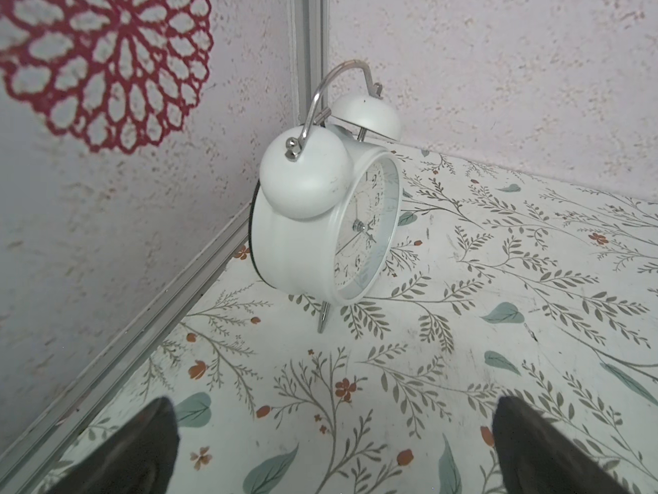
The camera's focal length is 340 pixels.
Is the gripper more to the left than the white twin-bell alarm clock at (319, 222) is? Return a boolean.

False

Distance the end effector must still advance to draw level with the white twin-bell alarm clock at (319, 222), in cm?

9.7

